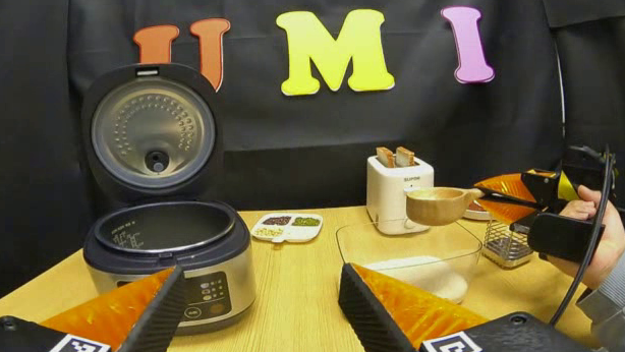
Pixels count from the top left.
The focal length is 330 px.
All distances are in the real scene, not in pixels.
The Euclidean distance from pixel <457, 57> to pixel <345, 103> measures 39 cm.
The distance from the camera to pixel <457, 57> is 86 cm.
The depth of pixel <13, 32> is 53 cm.
In this image, the depth of pixel <345, 103> is roughly 91 cm.
Given pixel <217, 127> and pixel <94, 218>, the farther one from the lens is pixel <94, 218>.
Relative to the camera, pixel <181, 191> sits at a depth of 50 cm.
